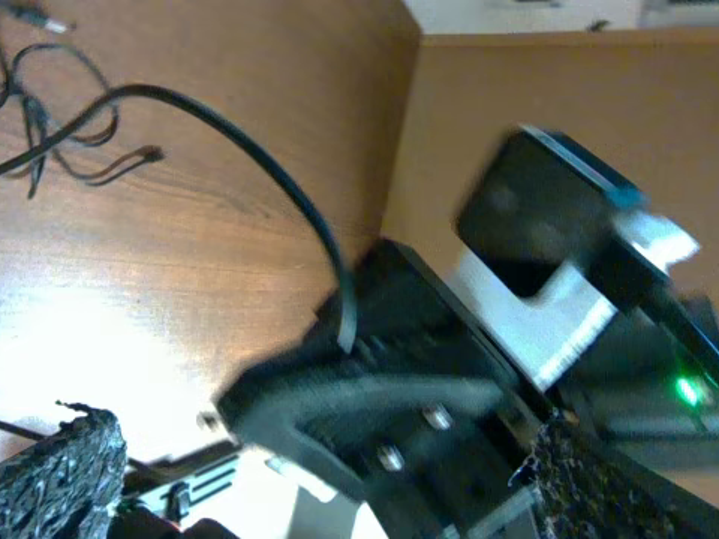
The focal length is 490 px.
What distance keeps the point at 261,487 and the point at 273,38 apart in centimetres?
66.5

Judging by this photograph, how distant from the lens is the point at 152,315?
49.9 cm

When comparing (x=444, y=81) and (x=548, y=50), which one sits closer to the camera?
(x=548, y=50)

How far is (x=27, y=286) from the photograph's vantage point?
0.38 metres

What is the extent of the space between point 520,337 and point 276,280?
0.55 metres

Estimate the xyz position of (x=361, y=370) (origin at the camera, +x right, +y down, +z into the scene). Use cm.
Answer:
(0.0, 2.6, 12.5)

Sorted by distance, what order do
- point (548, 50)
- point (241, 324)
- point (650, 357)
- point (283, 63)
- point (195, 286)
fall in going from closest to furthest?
1. point (650, 357)
2. point (195, 286)
3. point (283, 63)
4. point (241, 324)
5. point (548, 50)

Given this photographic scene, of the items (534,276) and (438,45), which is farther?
(438,45)

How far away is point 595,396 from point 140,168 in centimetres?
41.5

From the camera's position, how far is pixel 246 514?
761 mm

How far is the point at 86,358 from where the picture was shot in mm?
441

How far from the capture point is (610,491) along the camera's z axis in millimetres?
77

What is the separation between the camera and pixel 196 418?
1.965ft

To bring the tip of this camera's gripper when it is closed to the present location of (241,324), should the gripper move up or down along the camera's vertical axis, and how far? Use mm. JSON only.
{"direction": "down", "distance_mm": 38}

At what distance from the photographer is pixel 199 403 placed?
59.8 centimetres

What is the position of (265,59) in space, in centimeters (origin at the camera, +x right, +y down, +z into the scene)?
(-11.1, -24.8, 56.8)

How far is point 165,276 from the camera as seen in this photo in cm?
50.4

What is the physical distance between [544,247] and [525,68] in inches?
33.23

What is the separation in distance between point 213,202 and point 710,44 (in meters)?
0.79

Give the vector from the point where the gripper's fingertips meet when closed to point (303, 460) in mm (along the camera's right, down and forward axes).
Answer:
(-11, 18, 36)

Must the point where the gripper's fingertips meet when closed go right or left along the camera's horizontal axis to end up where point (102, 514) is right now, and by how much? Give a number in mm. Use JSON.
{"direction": "left", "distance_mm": 42}

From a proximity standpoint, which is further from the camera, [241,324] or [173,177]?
[241,324]

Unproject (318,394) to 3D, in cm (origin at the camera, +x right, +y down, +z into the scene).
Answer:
(-1.0, 3.0, 11.6)

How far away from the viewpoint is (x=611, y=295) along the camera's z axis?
147 mm

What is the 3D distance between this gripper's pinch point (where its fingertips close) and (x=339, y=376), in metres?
0.03

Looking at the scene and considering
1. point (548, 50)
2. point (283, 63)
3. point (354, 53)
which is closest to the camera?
point (283, 63)

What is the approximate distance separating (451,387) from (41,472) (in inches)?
3.92
